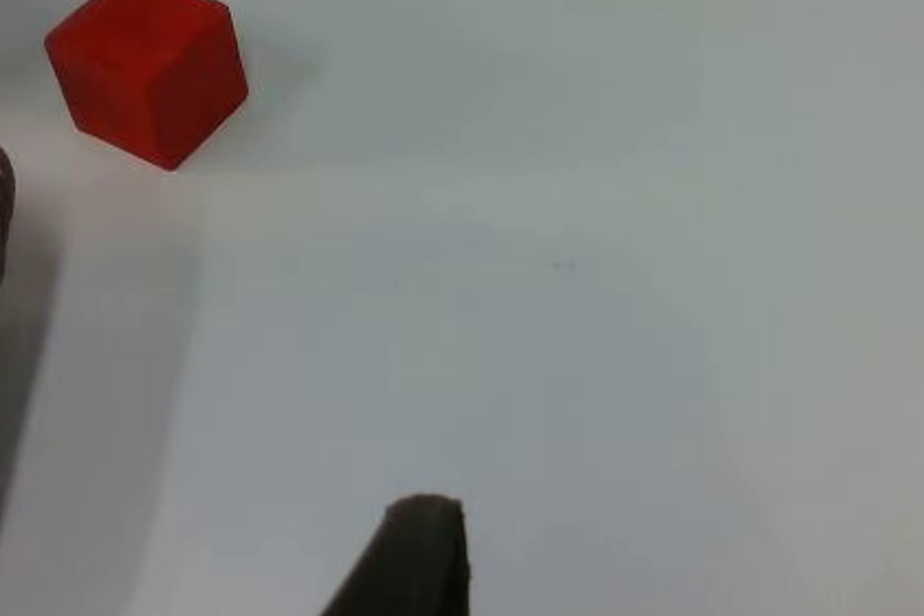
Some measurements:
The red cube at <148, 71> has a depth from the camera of 492 millimeters.
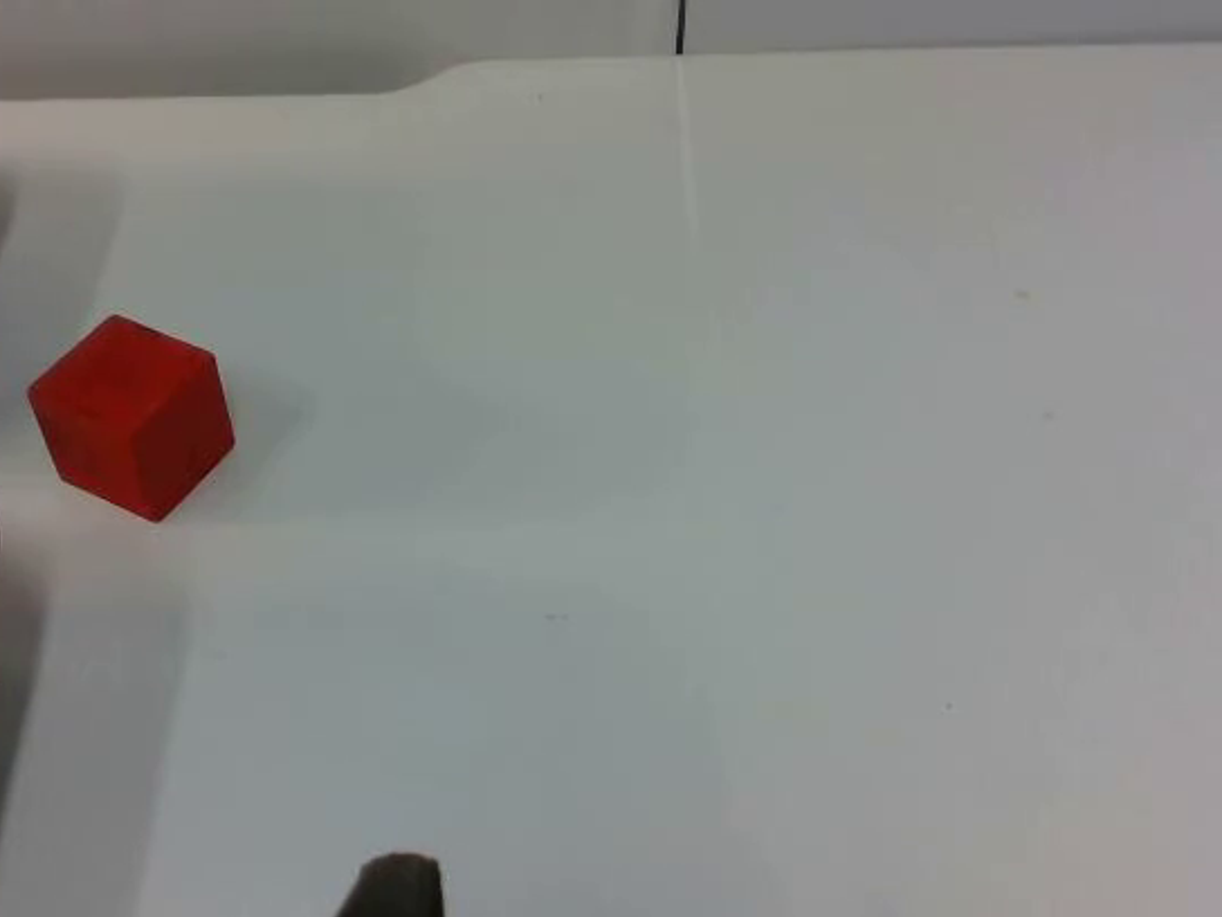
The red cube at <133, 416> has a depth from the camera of 495 millimeters.
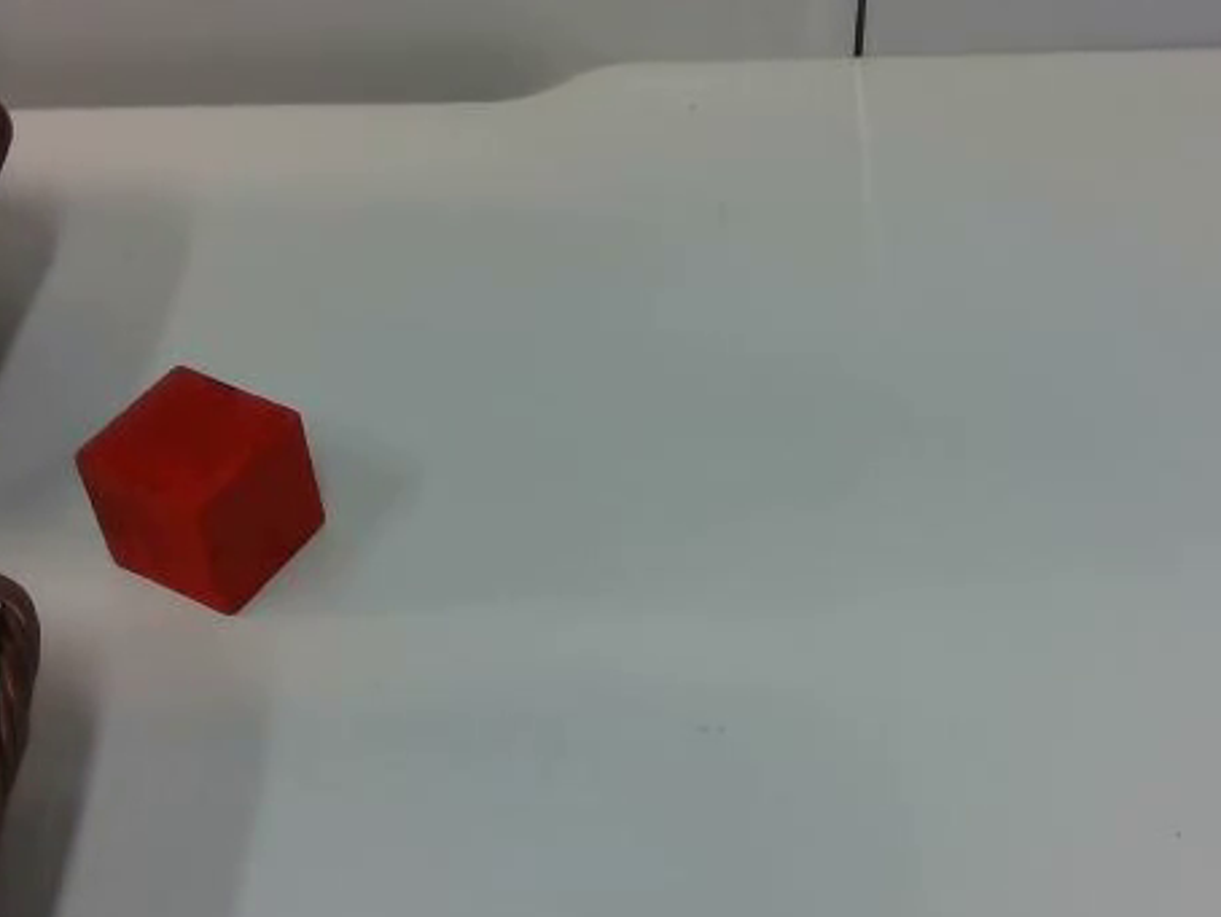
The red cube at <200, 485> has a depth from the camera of 494 millimeters.
